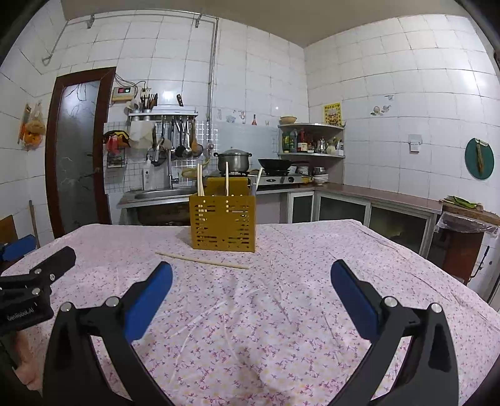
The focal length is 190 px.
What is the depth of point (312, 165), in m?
2.19
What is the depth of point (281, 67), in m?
1.91
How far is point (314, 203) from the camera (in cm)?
163.7
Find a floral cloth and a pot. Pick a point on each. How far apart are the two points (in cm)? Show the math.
Floral cloth: pixel (269, 334), depth ≈ 19.4 cm
Pot: pixel (237, 158), depth ≈ 140.4 cm
Offset across the image ≈ 52.0 cm
Depth offset = 140.4 - 19.4 = 121.0 cm
Distance = √(offset across the image² + depth offset²) = √(52.0² + 121.0²) = 131.7 cm
